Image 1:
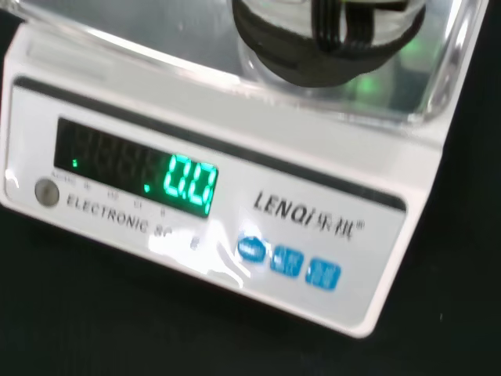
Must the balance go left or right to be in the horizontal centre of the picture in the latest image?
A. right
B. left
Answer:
A.
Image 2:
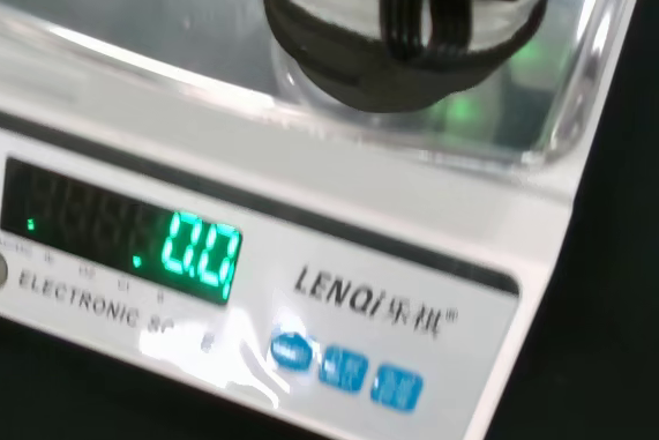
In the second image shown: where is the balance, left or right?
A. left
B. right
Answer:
A.
